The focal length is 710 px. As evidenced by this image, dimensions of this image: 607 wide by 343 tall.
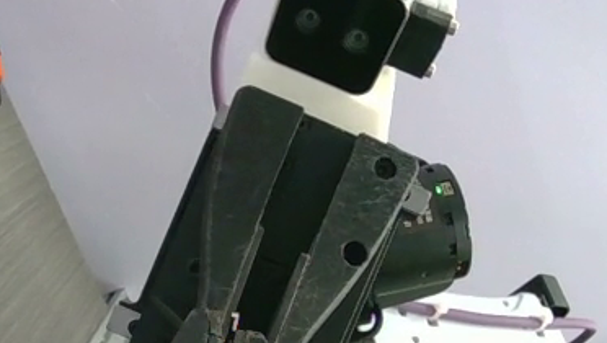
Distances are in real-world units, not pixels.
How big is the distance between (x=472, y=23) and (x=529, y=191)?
0.193 m

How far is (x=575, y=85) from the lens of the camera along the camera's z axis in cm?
77.3

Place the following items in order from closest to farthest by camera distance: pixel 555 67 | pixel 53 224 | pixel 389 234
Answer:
pixel 389 234 < pixel 53 224 < pixel 555 67

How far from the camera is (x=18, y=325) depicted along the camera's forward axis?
573 millimetres

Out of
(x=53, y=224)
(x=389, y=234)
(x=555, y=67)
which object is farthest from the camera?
(x=555, y=67)

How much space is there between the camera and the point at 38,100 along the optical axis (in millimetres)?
758

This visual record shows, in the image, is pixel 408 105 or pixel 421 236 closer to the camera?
pixel 421 236

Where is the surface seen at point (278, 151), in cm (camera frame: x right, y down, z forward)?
(-0.8, -0.6, 22.3)

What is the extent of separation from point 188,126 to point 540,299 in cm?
42.3

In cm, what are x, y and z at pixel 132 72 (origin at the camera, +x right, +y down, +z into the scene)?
(-18.3, -10.4, 75.6)

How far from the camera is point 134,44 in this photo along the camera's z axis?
0.751 metres

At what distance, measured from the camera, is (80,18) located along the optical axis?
0.744 meters

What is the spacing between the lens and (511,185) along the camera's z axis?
2.612ft

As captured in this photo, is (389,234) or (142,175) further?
(142,175)

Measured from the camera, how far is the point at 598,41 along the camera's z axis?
0.764m

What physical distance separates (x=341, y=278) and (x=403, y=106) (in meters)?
0.587

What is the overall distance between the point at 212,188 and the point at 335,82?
0.071 m

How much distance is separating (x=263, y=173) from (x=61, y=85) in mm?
600

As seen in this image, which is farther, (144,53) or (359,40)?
(144,53)

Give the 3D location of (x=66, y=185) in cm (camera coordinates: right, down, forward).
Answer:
(-26.8, 1.6, 77.8)

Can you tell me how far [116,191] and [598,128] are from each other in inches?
20.71

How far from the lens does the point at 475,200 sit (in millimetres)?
800

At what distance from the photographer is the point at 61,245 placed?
71.0 cm
